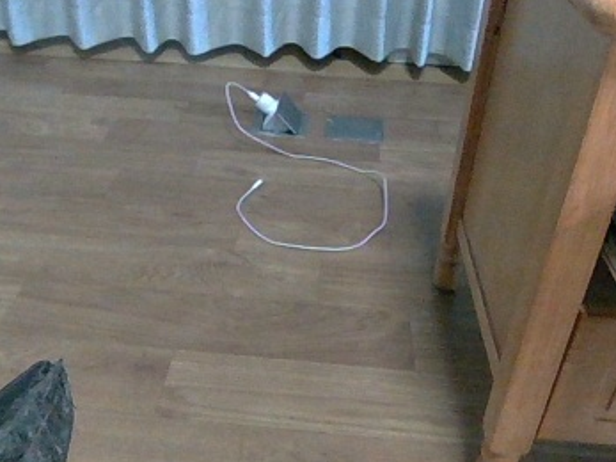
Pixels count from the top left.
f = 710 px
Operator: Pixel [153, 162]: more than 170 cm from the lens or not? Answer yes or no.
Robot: no
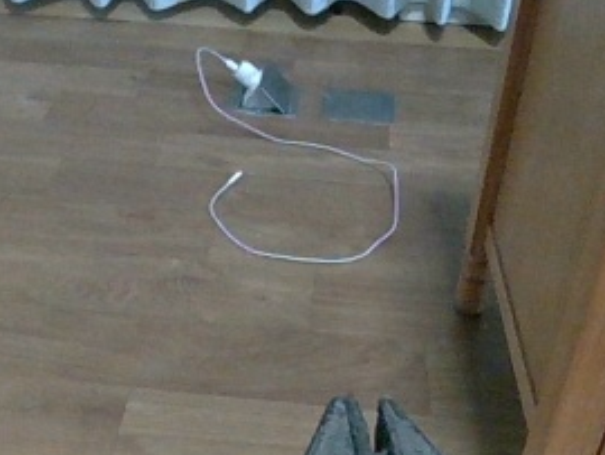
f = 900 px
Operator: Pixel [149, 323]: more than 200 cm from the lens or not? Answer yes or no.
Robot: no
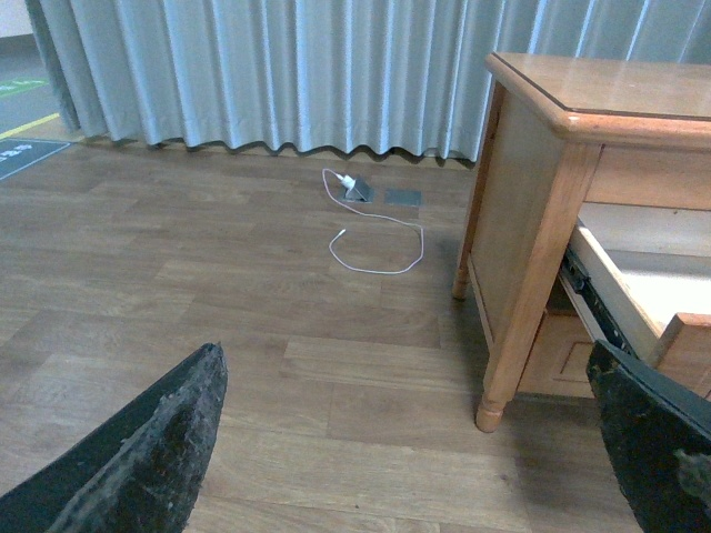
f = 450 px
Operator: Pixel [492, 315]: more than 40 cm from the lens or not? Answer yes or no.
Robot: yes
